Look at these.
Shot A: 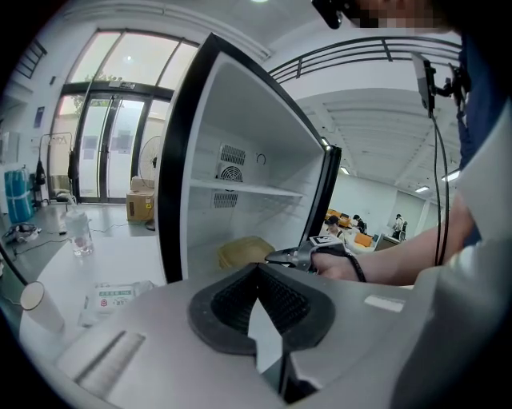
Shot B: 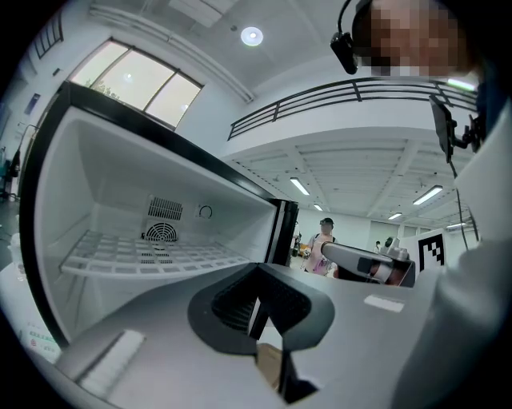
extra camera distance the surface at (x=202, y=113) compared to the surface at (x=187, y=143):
236 cm.
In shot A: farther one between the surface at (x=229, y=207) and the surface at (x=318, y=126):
The surface at (x=318, y=126).
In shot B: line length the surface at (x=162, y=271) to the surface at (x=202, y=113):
356 cm.
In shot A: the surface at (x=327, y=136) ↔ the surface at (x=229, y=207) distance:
331 cm.
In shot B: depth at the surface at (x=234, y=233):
35 cm.
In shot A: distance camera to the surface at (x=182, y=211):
11 cm.
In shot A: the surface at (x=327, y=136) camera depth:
252 cm.
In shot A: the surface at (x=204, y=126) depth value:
26 cm.
